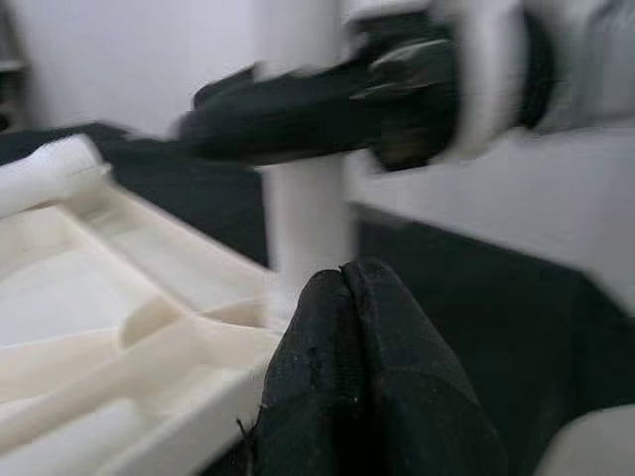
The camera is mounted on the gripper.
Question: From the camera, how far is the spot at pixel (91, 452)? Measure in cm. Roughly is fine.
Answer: 16

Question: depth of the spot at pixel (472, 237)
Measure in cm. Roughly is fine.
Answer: 38

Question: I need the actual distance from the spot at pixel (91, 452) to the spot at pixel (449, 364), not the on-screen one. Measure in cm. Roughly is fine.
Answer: 16

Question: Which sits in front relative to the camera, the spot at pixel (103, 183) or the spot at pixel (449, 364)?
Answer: spot at pixel (449, 364)

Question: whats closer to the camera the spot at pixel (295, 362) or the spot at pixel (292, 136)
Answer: spot at pixel (295, 362)

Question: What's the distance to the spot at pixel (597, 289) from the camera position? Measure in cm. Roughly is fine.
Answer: 33

